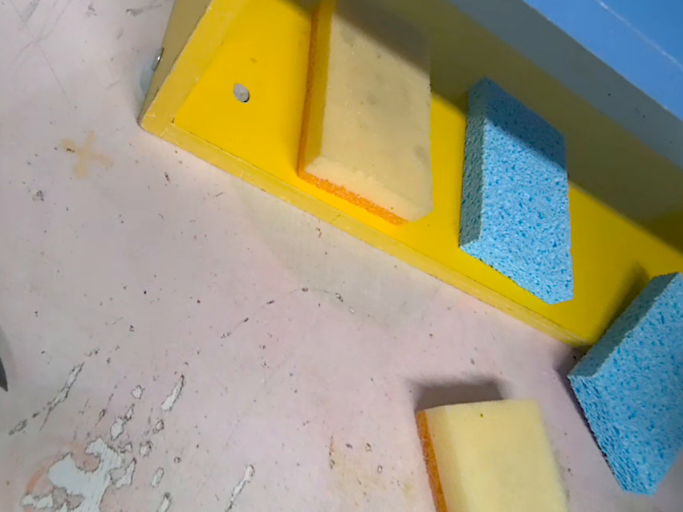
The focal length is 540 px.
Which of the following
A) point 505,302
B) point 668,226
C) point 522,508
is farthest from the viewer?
point 668,226

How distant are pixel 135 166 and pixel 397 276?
6.17 inches

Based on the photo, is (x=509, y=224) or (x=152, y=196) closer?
(x=152, y=196)

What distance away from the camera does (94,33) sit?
0.793 feet

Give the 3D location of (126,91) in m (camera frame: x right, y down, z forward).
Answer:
(-0.102, -0.073, 0.243)

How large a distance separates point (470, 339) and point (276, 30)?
0.196 meters

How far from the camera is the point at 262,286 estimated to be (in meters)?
0.259

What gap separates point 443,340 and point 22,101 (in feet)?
0.811

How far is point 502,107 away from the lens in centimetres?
39.0

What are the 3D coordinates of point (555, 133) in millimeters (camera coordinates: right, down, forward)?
(131, -74, 418)

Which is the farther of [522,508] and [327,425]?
[522,508]

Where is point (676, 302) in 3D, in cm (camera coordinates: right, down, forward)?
(20.2, 3.0, 42.2)

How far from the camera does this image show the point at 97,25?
0.803 feet

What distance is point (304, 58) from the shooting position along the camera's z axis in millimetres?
309

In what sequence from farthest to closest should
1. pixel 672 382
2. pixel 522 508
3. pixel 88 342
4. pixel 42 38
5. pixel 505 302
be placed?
1. pixel 672 382
2. pixel 505 302
3. pixel 522 508
4. pixel 42 38
5. pixel 88 342

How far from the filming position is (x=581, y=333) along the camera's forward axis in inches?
15.34

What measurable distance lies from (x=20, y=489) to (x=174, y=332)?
0.273ft

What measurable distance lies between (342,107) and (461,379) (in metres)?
0.153

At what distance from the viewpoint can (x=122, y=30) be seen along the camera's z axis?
0.253m

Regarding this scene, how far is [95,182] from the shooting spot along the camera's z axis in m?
0.218

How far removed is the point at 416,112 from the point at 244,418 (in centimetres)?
17.9

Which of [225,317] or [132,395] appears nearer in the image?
[132,395]

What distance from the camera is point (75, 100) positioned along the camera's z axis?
224 millimetres
